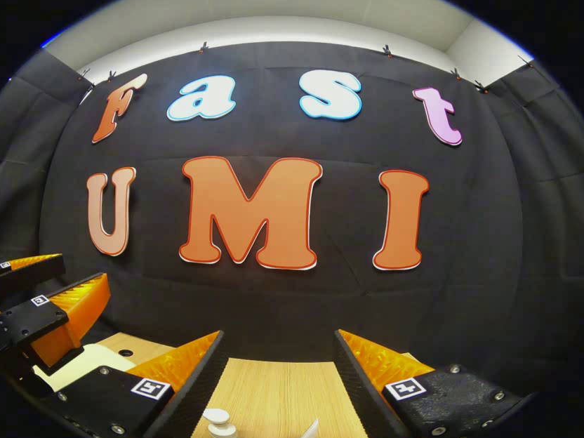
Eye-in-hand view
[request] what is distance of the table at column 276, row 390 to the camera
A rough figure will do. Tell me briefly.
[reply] Close to 43 cm.
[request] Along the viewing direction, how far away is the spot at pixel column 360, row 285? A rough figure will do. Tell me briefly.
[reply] Estimated at 55 cm.
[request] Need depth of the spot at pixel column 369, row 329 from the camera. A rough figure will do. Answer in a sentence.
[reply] It's roughly 55 cm from the lens.
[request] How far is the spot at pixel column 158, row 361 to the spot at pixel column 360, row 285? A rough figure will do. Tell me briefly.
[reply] Just about 54 cm.
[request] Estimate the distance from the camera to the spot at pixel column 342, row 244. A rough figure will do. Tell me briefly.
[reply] 55 cm or so.
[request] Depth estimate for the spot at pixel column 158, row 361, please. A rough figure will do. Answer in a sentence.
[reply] That's 8 cm.
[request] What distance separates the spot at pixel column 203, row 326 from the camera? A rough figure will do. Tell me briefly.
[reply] 55 cm.
